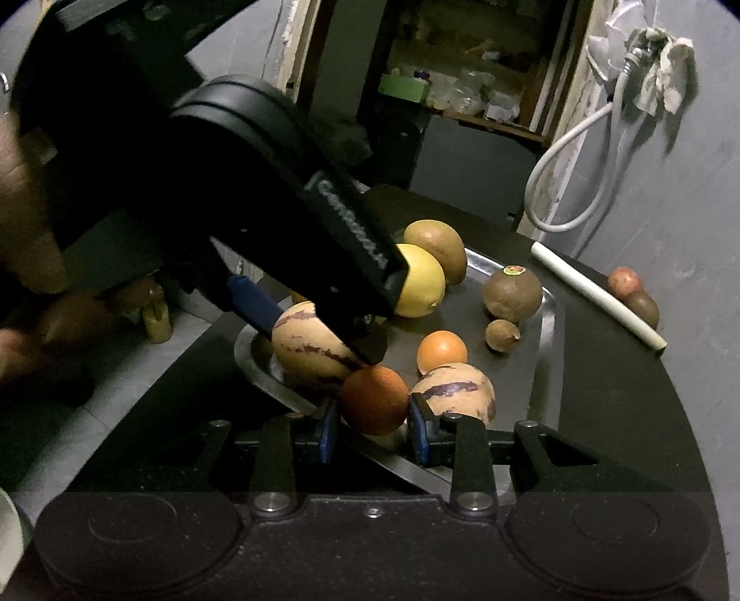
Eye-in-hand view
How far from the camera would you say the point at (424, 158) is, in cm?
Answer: Approximately 109.9 centimetres.
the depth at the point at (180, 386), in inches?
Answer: Roughly 7.0 inches.
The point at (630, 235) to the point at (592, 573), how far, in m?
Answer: 0.690 metres or so.
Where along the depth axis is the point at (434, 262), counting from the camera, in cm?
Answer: Around 26.0 centimetres.
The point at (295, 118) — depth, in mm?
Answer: I'd estimate 70 millimetres.
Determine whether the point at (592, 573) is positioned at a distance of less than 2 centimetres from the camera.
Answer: no
